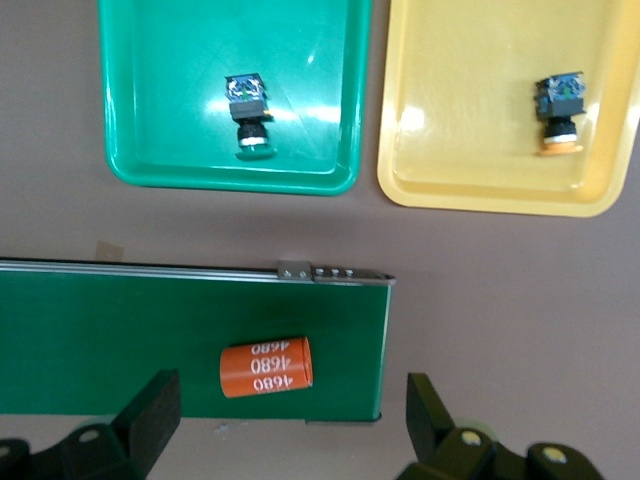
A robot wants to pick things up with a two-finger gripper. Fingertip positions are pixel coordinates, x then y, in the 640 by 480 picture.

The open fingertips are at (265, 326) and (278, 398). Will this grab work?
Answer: Yes

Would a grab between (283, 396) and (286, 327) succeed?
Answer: Yes

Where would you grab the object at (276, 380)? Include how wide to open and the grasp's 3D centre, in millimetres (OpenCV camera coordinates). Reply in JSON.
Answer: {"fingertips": [[262, 334], [272, 393]], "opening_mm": 65, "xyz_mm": [-54, 121, 380]}

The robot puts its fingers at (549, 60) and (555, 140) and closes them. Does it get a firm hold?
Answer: No

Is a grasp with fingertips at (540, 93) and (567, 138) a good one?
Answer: No

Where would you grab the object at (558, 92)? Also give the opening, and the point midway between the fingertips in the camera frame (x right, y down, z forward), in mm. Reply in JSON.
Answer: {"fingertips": [[546, 159], [554, 70]], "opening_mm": 90, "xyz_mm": [242, -134, 407]}

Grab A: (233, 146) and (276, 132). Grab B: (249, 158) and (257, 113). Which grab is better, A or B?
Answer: A

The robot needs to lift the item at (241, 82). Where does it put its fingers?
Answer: [[226, 124], [280, 111]]

